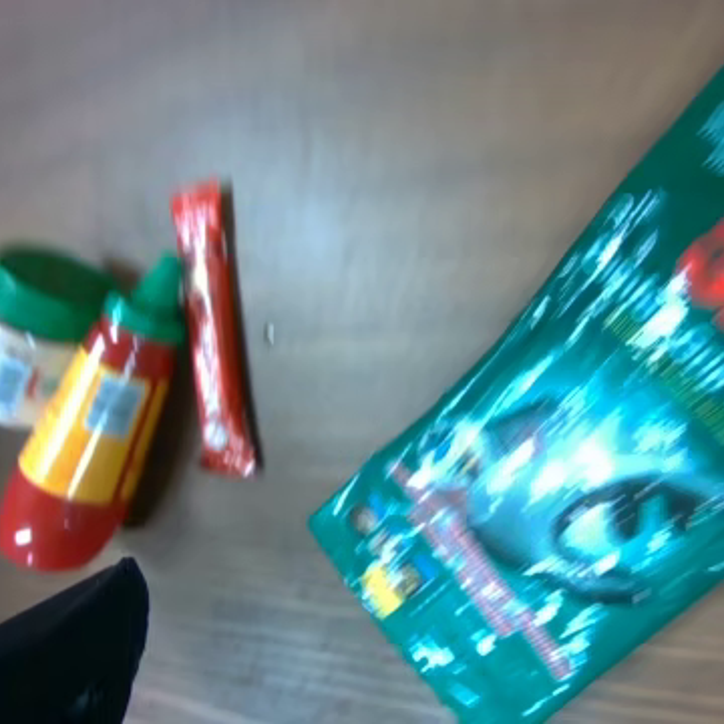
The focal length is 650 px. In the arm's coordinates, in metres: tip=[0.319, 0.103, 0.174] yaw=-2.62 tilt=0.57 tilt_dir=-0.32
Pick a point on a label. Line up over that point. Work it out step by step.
Label: pixel (5, 373)
Spot straight below the gripper: (631, 447)
Offset right in the image ≈ -0.311 m
Offset up in the image ≈ 0.023 m
Image right, in the arm's axes = (cos(yaw), sin(yaw)) = (cos(-2.62), sin(-2.62)) = (-0.867, -0.498)
Image up, in the arm's axes = (-sin(yaw), cos(yaw)) = (0.498, -0.867)
Move = offset right · image right + offset up · image up = -0.311 · (-0.867, -0.498) + 0.023 · (0.498, -0.867) = (0.281, 0.135) m
Goal = tip + move = (0.319, 0.103) + (0.281, 0.135) = (0.600, 0.238) m
Distance to move = √(0.281² + 0.135²) = 0.312 m
Lined up already (within 0.02 m)? 0.312 ≥ 0.02, so no
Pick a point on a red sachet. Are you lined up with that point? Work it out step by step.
Red sachet: pixel (228, 459)
Spot straight below the gripper: (631, 447)
Offset right in the image ≈ -0.207 m
Offset up in the image ≈ -0.021 m
Image right, in the arm's axes = (cos(yaw), sin(yaw)) = (cos(-2.62), sin(-2.62)) = (-0.867, -0.498)
Image up, in the arm's axes = (-sin(yaw), cos(yaw)) = (0.498, -0.867)
Move = offset right · image right + offset up · image up = -0.207 · (-0.867, -0.498) + (-0.021) · (0.498, -0.867) = (0.169, 0.121) m
Goal = tip + move = (0.319, 0.103) + (0.169, 0.121) = (0.488, 0.224) m
Distance to move = √(0.169² + 0.121²) = 0.208 m
Lined up (within 0.02 m)? 0.208 ≥ 0.02, so no
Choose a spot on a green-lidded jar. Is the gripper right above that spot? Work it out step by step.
Green-lidded jar: pixel (39, 298)
Spot straight below the gripper: (631, 447)
Offset right in the image ≈ -0.285 m
Offset up in the image ≈ 0.061 m
Image right, in the arm's axes = (cos(yaw), sin(yaw)) = (cos(-2.62), sin(-2.62)) = (-0.867, -0.498)
Image up, in the arm's axes = (-sin(yaw), cos(yaw)) = (0.498, -0.867)
Move = offset right · image right + offset up · image up = -0.285 · (-0.867, -0.498) + 0.061 · (0.498, -0.867) = (0.277, 0.089) m
Goal = tip + move = (0.319, 0.103) + (0.277, 0.089) = (0.596, 0.192) m
Distance to move = √(0.277² + 0.089²) = 0.291 m
Lined up (within 0.02 m)? 0.291 ≥ 0.02, so no
